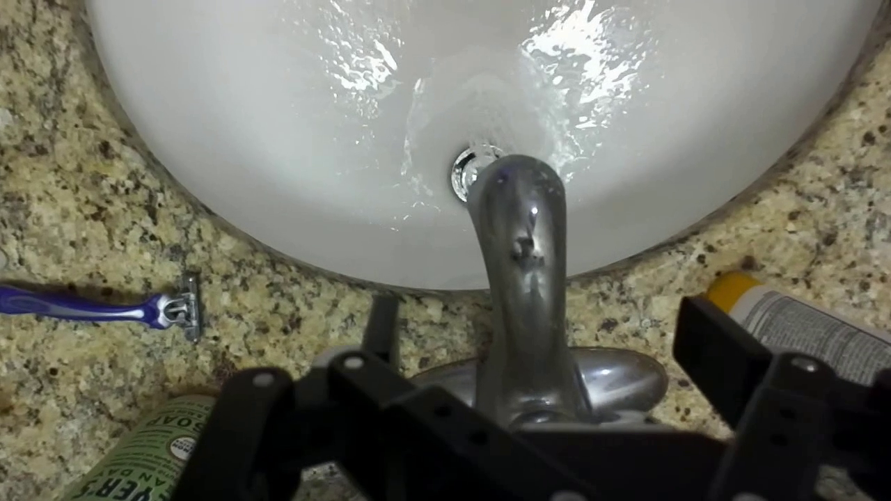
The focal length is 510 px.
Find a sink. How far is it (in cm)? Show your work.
Position in the image: (264, 160)
Endpoints: (147, 145), (792, 145)
Size in pixels = 792 - 147 = 645 px
Physical size: about 35.3 cm
Depth = focal length * physical size / size in pixels = 510 * 35.3 / 645 = 27.9 cm
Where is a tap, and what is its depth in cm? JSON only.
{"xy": [526, 278], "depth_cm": 20.4}
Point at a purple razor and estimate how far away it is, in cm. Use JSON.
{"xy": [84, 307], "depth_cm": 26.3}
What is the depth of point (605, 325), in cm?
28.6
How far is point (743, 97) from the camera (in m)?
0.268
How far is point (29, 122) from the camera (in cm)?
26.4
